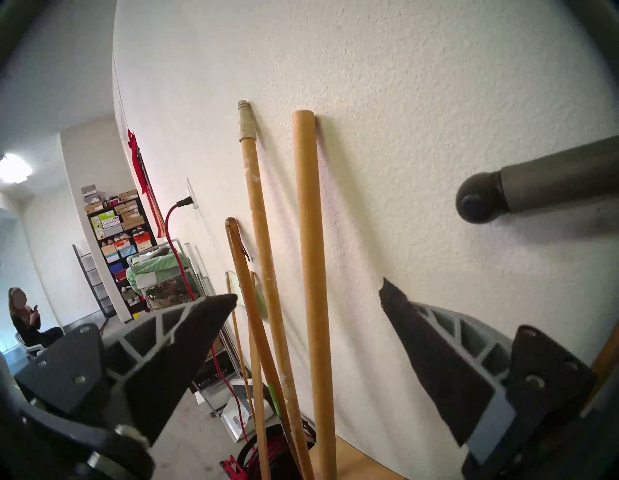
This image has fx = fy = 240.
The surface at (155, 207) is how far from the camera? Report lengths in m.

About 1.805 m

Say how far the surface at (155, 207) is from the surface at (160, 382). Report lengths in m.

About 2.112 m

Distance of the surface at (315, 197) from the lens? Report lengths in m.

About 0.289 m

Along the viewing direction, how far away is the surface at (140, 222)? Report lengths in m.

About 3.101 m

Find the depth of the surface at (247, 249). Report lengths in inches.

About 24.4 in

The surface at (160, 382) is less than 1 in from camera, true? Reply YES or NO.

NO

